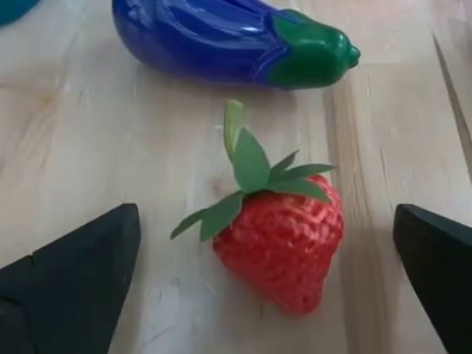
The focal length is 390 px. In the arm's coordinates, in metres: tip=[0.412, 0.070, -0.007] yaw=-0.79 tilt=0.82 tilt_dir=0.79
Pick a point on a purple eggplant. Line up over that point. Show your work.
Purple eggplant: pixel (219, 31)
Where the gripper would land: (278, 220)
Error right in the picture ≈ -0.016 m
Error up in the picture ≈ 0.047 m
Picture right, in the arm's axes = (cos(yaw), sin(yaw)) = (cos(-0.79), sin(-0.79)) = (0.704, -0.710)
Picture up, in the arm's axes = (-sin(yaw), cos(yaw)) = (0.710, 0.704)
Move = error right · picture right + error up · picture up = -0.016 · (0.704, -0.710) + 0.047 · (0.710, 0.704) = (0.022, 0.044) m
Goal = tip + move = (0.412, 0.070) + (0.022, 0.044) = (0.434, 0.114) m
Distance to move = √(0.022² + 0.044²) = 0.049 m
Lined up to begin with (within 0.02 m)? 0.049 ≥ 0.02, so no
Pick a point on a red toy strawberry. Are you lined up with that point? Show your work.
Red toy strawberry: pixel (279, 234)
Where the gripper would land: (278, 220)
Error right in the picture ≈ -0.001 m
Error up in the picture ≈ -0.010 m
Picture right, in the arm's axes = (cos(yaw), sin(yaw)) = (cos(-0.79), sin(-0.79)) = (0.704, -0.710)
Picture up, in the arm's axes = (-sin(yaw), cos(yaw)) = (0.710, 0.704)
Move = error right · picture right + error up · picture up = -0.001 · (0.704, -0.710) + (-0.010) · (0.710, 0.704) = (-0.008, -0.006) m
Goal = tip + move = (0.412, 0.070) + (-0.008, -0.006) = (0.404, 0.064) m
Distance to move = √((-0.008)² + (-0.006)²) = 0.010 m
Lined up (within 0.02 m)? 0.010 < 0.02, so yes
